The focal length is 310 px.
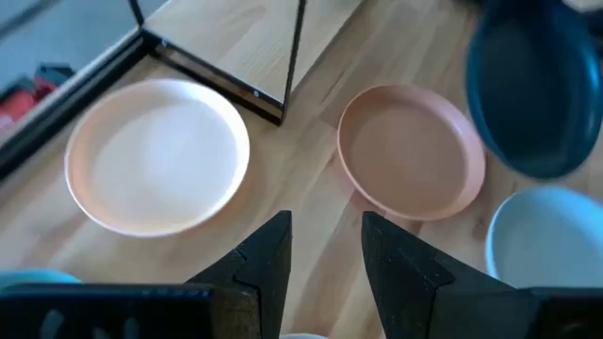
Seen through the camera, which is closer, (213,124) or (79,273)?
(79,273)

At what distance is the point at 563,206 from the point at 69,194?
0.580 m

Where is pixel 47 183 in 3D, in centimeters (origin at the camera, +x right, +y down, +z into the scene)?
(-27.1, 1.2, 31.9)

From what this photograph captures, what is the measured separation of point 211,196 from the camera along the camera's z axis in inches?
13.16

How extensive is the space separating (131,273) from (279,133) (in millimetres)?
220

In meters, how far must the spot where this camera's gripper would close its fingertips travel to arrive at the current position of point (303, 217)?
0.235

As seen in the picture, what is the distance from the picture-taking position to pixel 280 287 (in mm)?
79

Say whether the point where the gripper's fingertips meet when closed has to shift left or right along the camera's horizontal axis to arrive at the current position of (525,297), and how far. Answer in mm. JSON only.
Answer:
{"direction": "right", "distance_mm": 19}

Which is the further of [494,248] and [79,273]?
[494,248]

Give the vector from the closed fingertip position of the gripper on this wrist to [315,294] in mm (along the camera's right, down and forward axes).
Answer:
(2, 106, 202)

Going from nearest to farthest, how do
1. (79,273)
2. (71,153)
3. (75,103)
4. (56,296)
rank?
(56,296) → (79,273) → (71,153) → (75,103)

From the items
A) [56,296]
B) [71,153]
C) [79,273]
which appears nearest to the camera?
[56,296]

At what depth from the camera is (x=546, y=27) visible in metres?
0.321

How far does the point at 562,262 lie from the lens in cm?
35.7

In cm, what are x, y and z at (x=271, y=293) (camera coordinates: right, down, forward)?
(-0.7, 2.7, 6.9)

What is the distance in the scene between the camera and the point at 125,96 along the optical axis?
354mm

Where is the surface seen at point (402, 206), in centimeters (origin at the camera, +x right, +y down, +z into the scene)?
(11.8, 4.1, 36.2)

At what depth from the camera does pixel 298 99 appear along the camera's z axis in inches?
15.98

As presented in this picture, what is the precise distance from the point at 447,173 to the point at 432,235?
8.7cm

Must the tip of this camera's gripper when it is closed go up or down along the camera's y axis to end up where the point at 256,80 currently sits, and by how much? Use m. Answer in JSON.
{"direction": "up", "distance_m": 0.124}

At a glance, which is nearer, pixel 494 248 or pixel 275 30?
pixel 494 248

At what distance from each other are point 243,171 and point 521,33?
1.092ft

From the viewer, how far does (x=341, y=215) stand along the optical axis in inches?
13.73

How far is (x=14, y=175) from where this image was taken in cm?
31.8

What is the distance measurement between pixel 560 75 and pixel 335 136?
0.251 metres

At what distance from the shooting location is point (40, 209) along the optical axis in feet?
1.011

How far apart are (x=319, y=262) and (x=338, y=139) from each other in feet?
0.471
